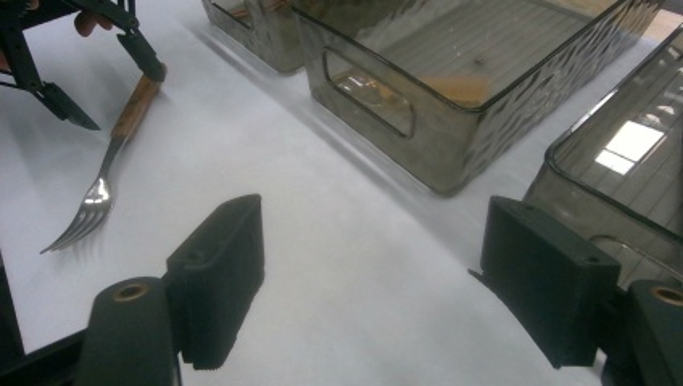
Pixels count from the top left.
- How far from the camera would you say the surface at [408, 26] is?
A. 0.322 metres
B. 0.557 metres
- A
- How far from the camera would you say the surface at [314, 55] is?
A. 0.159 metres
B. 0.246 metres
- B
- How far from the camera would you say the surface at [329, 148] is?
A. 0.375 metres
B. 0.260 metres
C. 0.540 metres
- B
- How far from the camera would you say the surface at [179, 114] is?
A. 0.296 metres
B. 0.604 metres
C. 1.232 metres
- A
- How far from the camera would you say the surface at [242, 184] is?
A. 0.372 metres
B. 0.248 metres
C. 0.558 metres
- B
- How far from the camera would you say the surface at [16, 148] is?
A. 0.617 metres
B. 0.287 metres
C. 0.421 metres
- B
